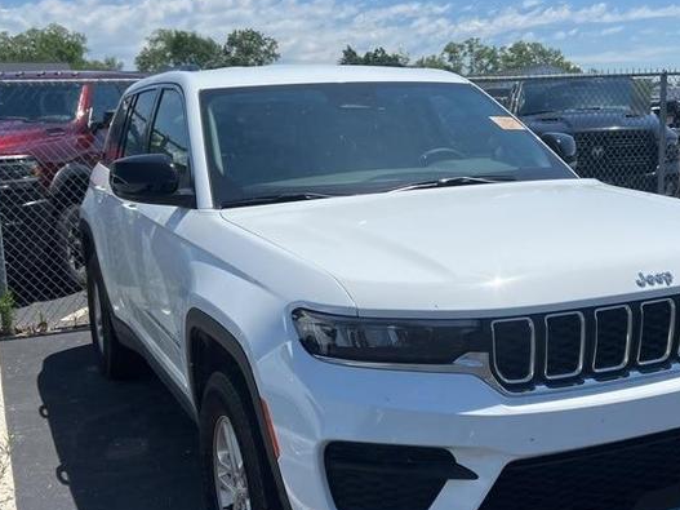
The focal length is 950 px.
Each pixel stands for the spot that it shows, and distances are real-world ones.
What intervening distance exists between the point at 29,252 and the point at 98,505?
13.9 ft

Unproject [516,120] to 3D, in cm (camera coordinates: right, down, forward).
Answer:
(88, -67, 472)

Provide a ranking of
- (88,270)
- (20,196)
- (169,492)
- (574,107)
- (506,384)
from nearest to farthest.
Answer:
(506,384)
(169,492)
(88,270)
(20,196)
(574,107)

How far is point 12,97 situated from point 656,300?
25.5 feet

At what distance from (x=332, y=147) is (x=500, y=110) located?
3.54 feet

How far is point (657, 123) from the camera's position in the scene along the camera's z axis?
10.5 metres

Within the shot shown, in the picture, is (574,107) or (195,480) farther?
(574,107)

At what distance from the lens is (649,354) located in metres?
2.76

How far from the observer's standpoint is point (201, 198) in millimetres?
3742

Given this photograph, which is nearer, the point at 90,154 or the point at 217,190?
the point at 217,190

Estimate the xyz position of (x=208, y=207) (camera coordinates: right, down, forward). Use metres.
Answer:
(-0.50, -0.18, 3.68)

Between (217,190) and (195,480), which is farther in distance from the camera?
(195,480)

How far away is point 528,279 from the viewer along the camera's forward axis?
2.63 metres

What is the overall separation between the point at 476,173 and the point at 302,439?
72.8 inches

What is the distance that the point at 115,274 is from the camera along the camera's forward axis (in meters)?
5.27

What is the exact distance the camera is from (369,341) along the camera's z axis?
2603 mm

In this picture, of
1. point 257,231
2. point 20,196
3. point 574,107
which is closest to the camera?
point 257,231

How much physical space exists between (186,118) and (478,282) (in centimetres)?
200

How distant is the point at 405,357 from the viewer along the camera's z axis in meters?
2.59

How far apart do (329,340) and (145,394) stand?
3.42 meters

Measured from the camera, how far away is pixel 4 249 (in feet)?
26.0

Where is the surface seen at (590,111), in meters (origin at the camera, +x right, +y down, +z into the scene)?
(3.10, -1.77, 11.67)

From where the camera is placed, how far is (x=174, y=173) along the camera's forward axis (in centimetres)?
384
